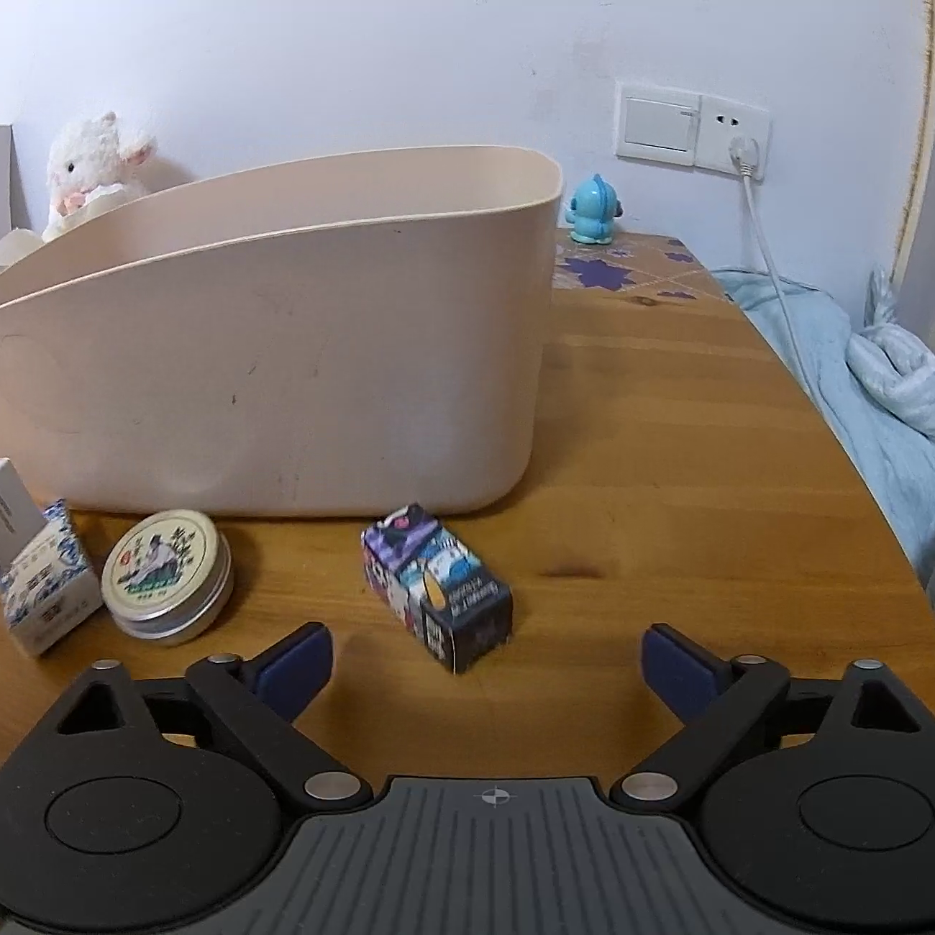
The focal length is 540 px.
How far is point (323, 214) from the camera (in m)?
0.287
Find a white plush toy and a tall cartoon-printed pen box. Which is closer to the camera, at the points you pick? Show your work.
White plush toy: pixel (93, 163), depth ≈ 36.1 cm
Tall cartoon-printed pen box: pixel (436, 585), depth ≈ 16.0 cm
Compare the depths: 16.0 < 36.1
Closer to the camera: tall cartoon-printed pen box
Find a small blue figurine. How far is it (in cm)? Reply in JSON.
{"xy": [593, 212], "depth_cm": 45.9}
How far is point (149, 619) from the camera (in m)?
0.153
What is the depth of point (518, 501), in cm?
22.1
